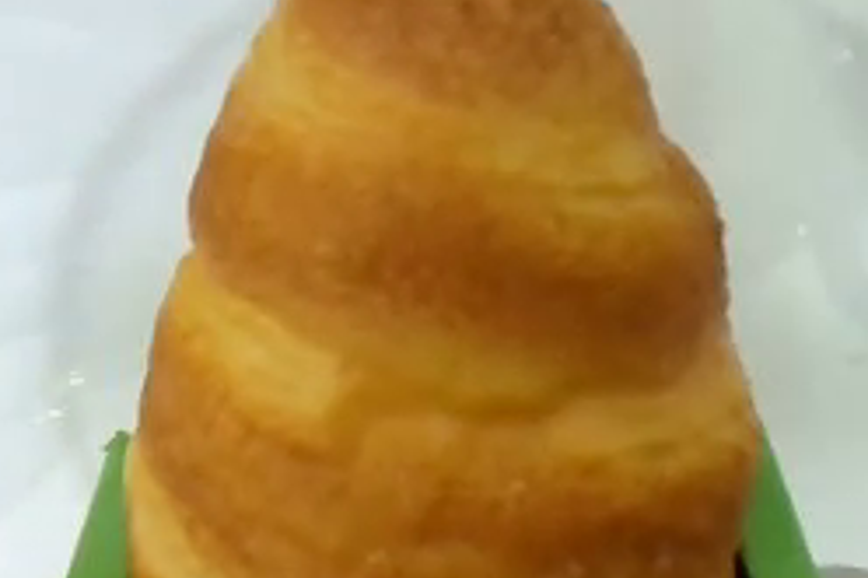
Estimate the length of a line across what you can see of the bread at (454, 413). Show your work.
Real size ≈ 5.4 cm
Endpoints: (153, 355), (754, 472)
Apparent size = √((754 − 153)² + (472 − 355)²) = 612 px
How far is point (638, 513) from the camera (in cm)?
9.9
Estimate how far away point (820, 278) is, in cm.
16.4
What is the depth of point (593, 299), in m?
0.10
